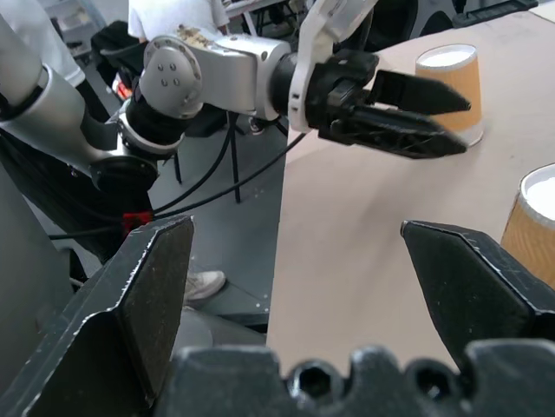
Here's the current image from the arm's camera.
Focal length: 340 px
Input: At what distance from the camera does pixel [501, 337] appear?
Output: 6.3 centimetres
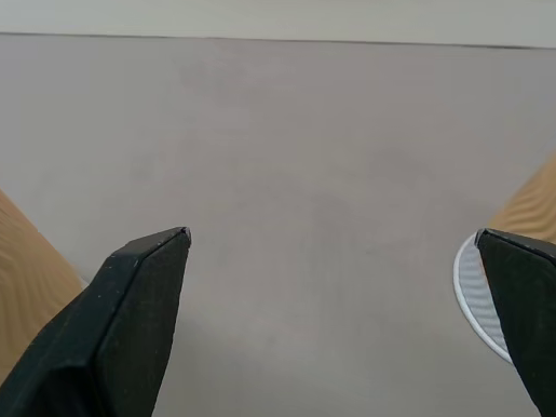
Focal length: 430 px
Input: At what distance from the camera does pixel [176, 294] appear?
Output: 9.3 centimetres
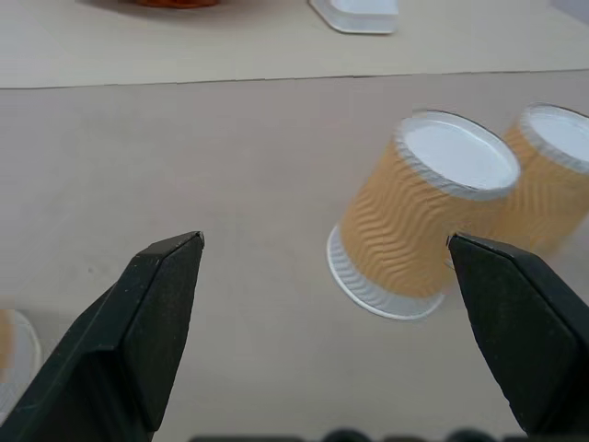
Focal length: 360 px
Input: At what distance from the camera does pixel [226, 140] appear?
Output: 26.4 centimetres
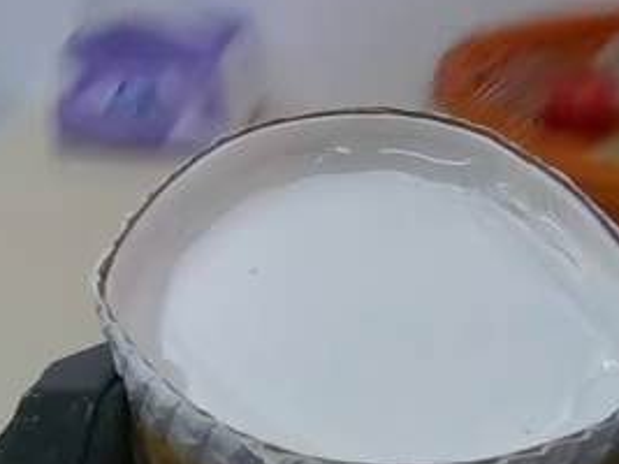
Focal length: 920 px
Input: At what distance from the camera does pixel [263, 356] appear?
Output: 8.4 centimetres
